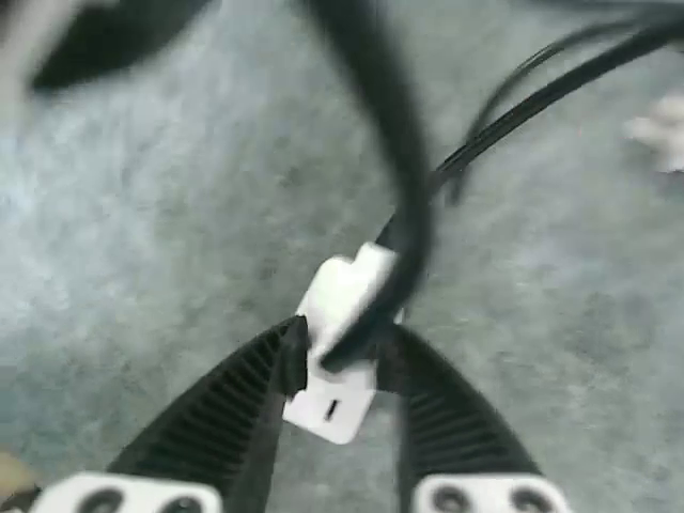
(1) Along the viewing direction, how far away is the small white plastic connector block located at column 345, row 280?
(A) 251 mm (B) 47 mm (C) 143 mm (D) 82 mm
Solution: (C) 143 mm
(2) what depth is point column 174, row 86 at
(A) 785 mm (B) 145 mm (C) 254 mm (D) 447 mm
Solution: (B) 145 mm
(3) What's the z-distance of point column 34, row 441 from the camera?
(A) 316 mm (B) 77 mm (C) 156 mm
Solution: (C) 156 mm
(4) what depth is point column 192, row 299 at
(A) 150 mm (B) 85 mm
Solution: (A) 150 mm
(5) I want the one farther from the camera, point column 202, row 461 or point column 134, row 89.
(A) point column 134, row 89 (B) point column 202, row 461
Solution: (A) point column 134, row 89
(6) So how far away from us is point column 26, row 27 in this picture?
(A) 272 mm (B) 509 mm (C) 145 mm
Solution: (C) 145 mm
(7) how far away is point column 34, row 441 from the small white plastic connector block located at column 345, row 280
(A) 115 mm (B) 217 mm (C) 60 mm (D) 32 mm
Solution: (A) 115 mm
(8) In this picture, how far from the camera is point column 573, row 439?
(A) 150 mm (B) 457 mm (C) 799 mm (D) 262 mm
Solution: (A) 150 mm
